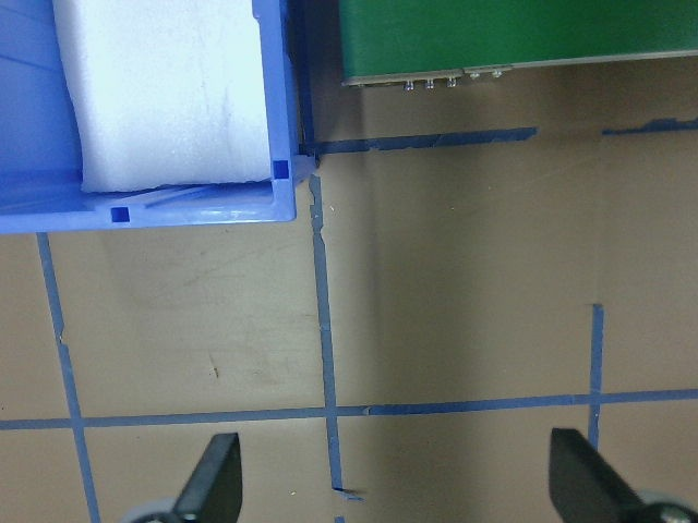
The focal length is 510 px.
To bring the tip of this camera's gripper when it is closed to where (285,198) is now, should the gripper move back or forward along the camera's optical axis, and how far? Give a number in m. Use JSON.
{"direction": "forward", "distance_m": 0.127}

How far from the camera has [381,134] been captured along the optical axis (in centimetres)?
41.5

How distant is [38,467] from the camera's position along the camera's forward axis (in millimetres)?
490

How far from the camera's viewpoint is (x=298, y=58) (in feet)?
1.321

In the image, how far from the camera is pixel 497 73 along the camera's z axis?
339 mm

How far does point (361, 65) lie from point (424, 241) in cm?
15.9

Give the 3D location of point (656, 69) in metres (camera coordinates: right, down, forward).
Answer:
(0.241, -0.154, 0.399)

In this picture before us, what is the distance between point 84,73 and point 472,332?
376mm

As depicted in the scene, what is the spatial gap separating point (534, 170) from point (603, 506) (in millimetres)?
345

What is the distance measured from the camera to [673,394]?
458 mm

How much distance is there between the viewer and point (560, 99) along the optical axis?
0.405m

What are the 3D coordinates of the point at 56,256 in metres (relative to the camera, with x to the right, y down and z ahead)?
(-0.259, -0.006, 0.443)

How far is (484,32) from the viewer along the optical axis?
0.329 metres

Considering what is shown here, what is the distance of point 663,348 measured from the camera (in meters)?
0.449

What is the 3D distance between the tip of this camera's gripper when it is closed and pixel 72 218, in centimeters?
23.3

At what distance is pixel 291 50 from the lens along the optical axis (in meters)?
0.394

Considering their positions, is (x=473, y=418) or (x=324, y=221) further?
(x=473, y=418)

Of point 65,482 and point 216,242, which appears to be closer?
point 216,242

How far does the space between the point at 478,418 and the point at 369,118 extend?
0.942ft

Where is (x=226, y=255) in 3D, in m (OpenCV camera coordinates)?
(-0.109, -0.007, 0.440)

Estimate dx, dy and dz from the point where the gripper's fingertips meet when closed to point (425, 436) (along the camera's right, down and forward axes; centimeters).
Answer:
(5.7, 10.4, 31.2)

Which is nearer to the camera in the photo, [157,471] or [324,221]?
[324,221]

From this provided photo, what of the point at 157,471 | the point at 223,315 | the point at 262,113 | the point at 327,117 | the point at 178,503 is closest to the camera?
the point at 178,503

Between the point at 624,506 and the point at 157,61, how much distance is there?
15.42 inches

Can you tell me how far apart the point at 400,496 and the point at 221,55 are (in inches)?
16.54

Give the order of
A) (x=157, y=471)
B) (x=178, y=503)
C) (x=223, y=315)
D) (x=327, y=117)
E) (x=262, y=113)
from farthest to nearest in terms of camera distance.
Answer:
(x=157, y=471)
(x=223, y=315)
(x=327, y=117)
(x=262, y=113)
(x=178, y=503)

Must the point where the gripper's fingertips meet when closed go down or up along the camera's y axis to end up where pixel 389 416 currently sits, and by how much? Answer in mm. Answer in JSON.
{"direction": "down", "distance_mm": 85}
